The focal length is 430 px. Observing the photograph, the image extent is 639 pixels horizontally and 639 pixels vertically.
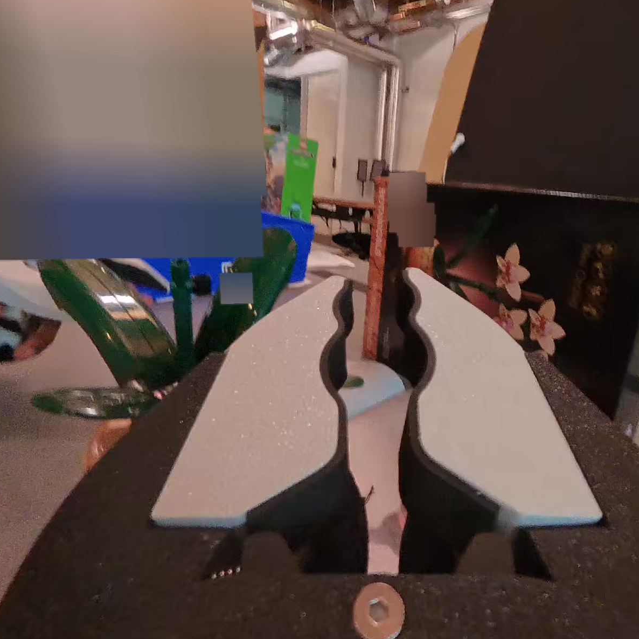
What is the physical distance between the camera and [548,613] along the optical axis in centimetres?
4.6

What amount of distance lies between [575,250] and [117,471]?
0.287 meters

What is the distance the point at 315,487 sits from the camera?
70mm

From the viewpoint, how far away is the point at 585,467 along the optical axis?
65 mm

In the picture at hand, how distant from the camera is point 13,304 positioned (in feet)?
0.998

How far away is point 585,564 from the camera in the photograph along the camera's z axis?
0.053m

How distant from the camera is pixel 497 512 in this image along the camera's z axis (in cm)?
6.1

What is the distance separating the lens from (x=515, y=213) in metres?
0.298

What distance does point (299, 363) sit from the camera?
0.092 m

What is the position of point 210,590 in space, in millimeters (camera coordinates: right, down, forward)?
(-12, 32, 54)

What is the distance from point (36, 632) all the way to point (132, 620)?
1.3 cm

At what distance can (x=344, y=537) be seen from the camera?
0.748 ft

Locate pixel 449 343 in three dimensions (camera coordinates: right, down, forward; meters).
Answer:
(0.030, 0.005, 0.093)

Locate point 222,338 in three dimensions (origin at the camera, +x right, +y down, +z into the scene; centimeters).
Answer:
(-4.2, 0.8, 21.1)
